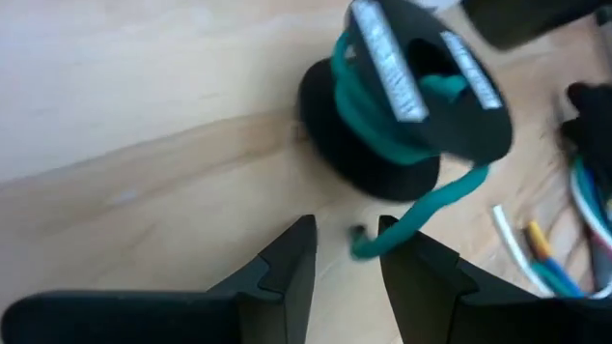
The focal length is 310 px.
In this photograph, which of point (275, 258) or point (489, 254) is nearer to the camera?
point (275, 258)

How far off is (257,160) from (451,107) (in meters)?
0.061

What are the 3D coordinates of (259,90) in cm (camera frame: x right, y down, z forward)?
(-1.6, -2.7, 10.6)

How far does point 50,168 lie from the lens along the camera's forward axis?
0.073 m

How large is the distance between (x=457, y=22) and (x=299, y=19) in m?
0.124

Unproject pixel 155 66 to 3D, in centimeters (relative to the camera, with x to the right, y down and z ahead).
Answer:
(-4.3, -3.0, 8.9)

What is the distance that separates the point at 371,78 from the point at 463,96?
31mm

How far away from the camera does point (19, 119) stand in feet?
0.233

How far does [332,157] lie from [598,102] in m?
0.274

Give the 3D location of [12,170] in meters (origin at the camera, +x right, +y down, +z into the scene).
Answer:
(-0.065, 0.000, 0.069)

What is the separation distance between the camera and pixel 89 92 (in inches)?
3.11

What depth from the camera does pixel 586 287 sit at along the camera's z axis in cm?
23.2

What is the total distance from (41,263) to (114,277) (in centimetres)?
1.5

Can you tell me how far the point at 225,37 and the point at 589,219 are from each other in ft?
1.017

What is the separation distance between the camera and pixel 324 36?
126 mm

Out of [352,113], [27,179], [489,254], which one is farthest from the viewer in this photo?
[489,254]

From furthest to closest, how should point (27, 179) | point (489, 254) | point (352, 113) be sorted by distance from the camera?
1. point (489, 254)
2. point (352, 113)
3. point (27, 179)

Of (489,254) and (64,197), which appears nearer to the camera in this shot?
(64,197)

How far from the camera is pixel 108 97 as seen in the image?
8.1 cm

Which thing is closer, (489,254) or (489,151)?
(489,151)

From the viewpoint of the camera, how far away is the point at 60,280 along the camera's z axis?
2.76 inches

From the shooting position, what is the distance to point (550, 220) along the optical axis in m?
0.216

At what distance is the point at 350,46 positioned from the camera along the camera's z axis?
3.65 inches
